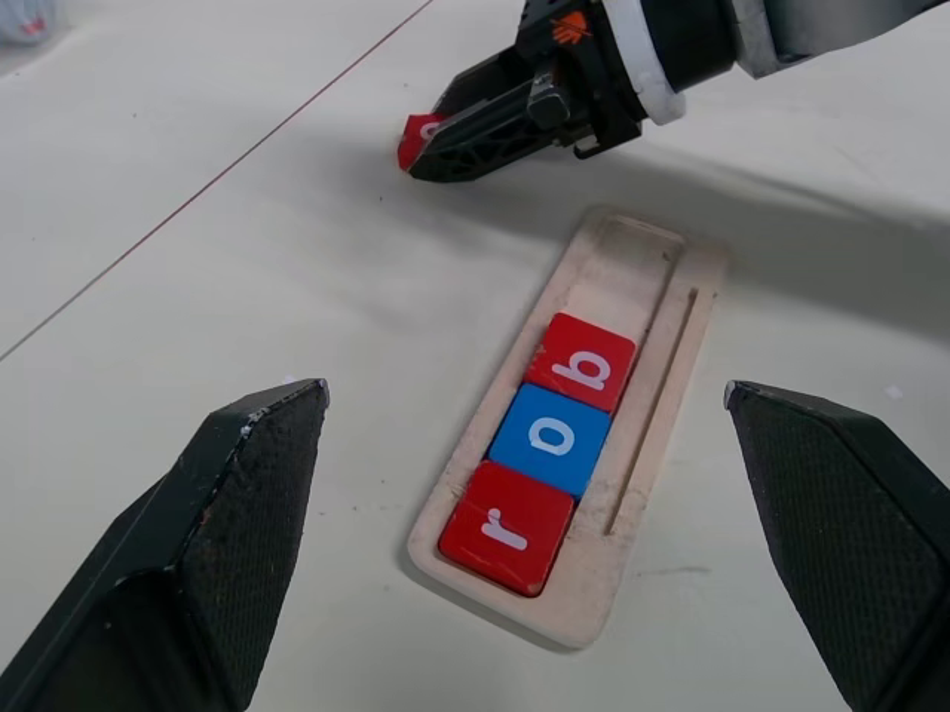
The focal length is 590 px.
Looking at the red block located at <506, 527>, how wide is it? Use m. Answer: 0.030
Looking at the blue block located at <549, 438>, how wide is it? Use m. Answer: 0.031
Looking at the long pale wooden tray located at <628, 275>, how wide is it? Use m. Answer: 0.060
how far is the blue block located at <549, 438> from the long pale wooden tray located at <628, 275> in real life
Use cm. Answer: 8.2
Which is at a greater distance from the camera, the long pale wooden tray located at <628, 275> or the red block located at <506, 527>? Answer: long pale wooden tray
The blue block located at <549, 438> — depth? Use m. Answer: 0.182
